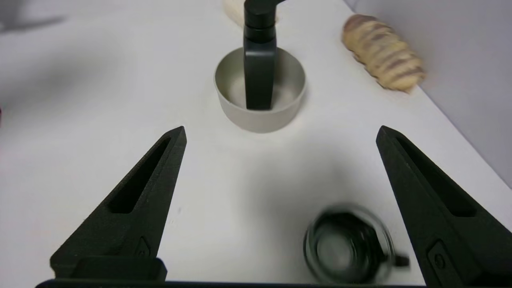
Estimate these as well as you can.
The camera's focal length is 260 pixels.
* **real length of the striped bread roll located at (383, 52) (cm):** 16
* **the striped bread roll located at (383, 52) camera depth (cm):** 39
